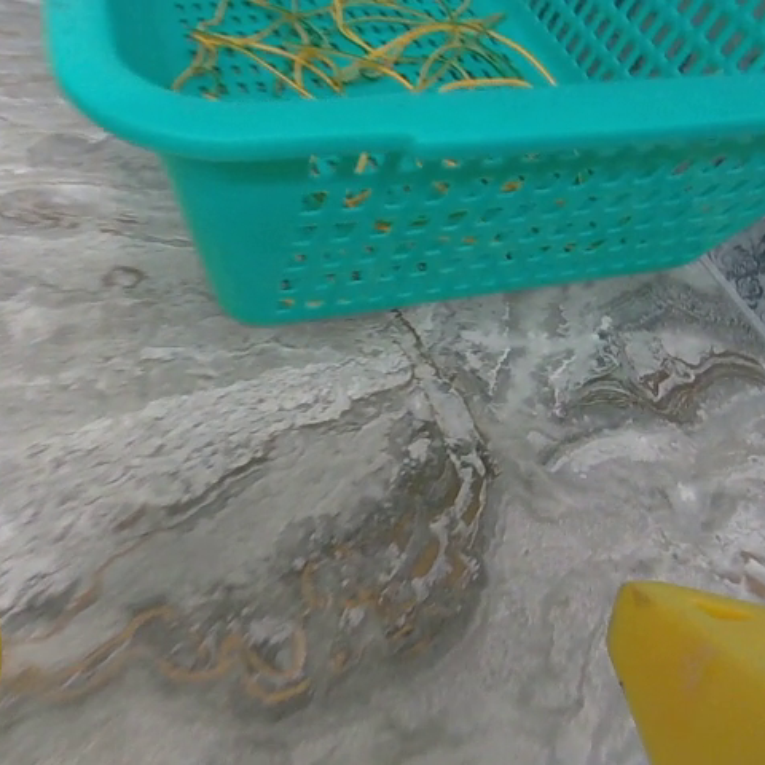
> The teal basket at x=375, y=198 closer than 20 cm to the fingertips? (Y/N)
Y
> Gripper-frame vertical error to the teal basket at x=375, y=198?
up 4.8 cm
